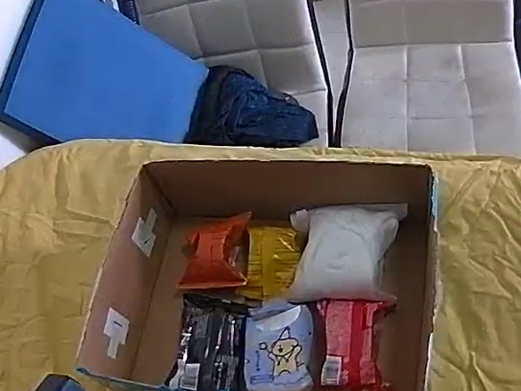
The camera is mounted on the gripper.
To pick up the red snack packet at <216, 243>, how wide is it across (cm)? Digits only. 6
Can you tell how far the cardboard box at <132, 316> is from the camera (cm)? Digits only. 58
